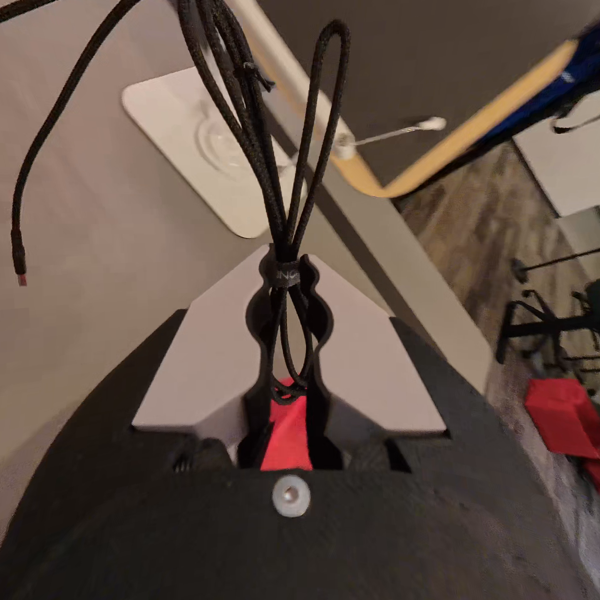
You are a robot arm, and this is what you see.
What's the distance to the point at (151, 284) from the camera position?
0.314 m
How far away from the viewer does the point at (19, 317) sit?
0.247 m
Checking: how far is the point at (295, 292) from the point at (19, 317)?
0.249 m
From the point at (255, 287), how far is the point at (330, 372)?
0.041 m
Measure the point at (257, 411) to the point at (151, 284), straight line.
0.284 m
